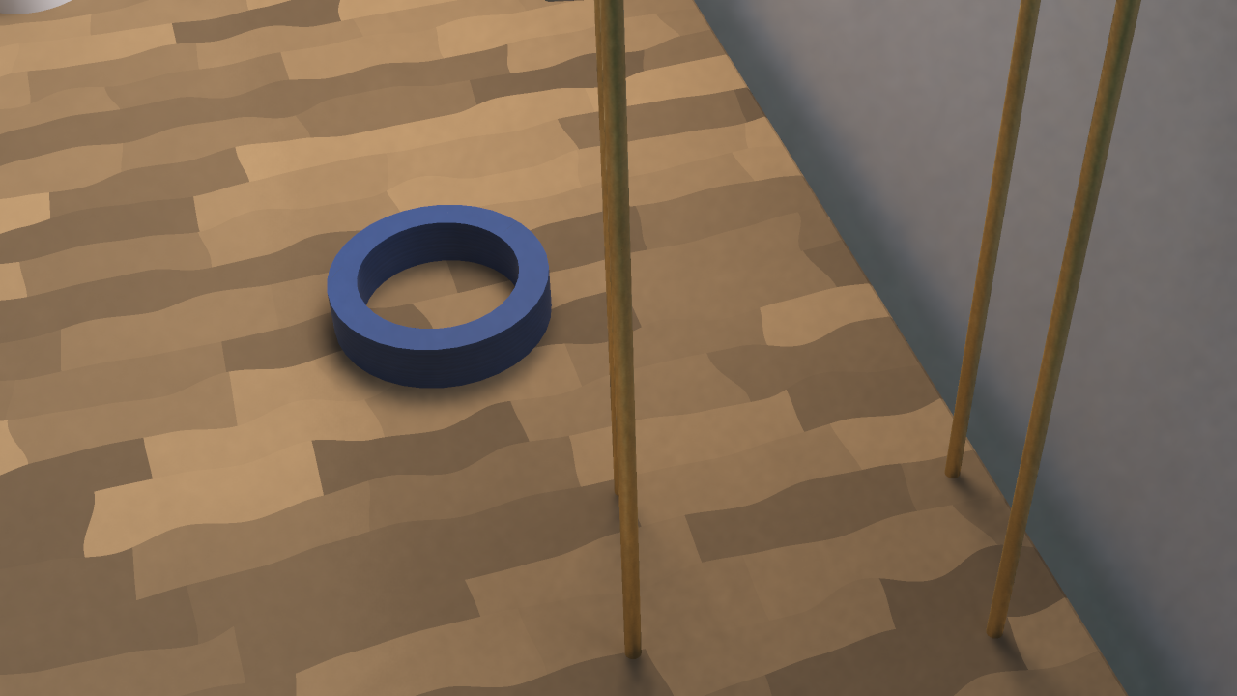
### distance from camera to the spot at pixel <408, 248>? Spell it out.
eighty-one centimetres

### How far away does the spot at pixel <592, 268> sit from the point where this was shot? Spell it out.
eighty-two centimetres

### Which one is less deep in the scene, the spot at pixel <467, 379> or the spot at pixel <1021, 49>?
the spot at pixel <1021, 49>

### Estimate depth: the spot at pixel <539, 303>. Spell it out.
seventy-seven centimetres

